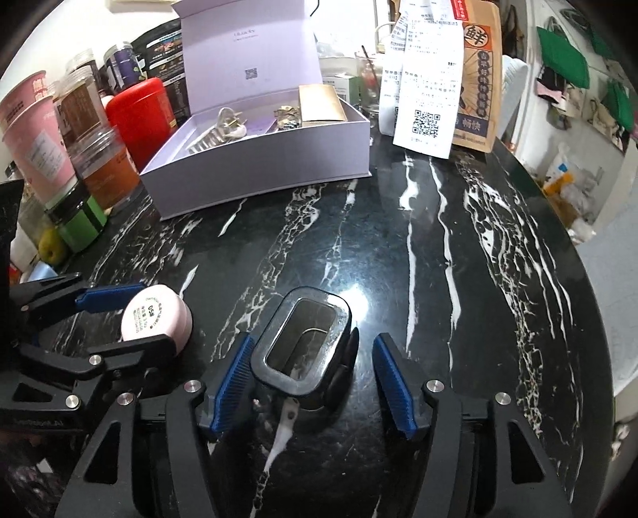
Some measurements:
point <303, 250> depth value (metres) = 0.173
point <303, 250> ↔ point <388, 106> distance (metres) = 0.236
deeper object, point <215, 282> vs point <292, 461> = point <215, 282>
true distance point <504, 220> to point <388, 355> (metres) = 0.189
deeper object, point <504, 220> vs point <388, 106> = point <388, 106>
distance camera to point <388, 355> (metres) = 0.096
